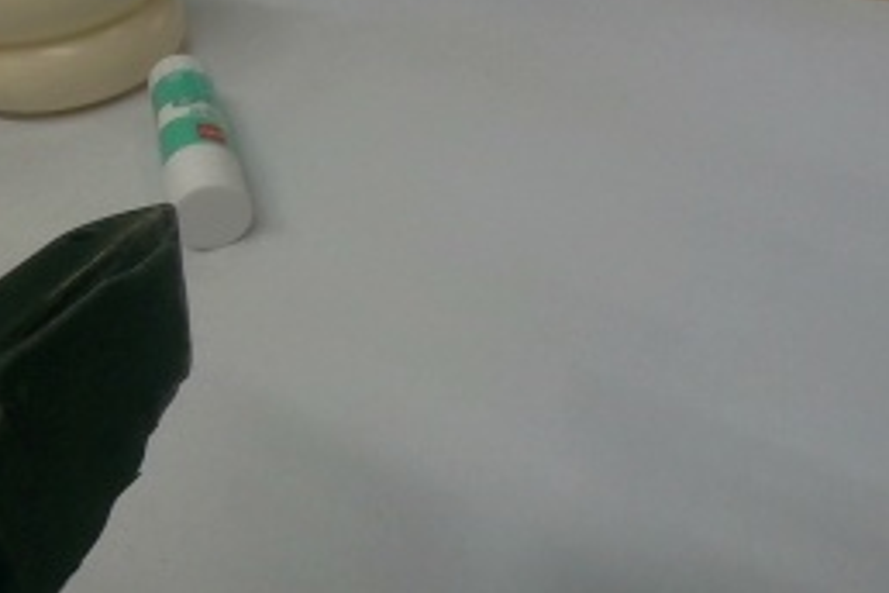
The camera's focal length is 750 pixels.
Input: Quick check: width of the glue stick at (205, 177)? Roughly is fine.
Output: 2 centimeters
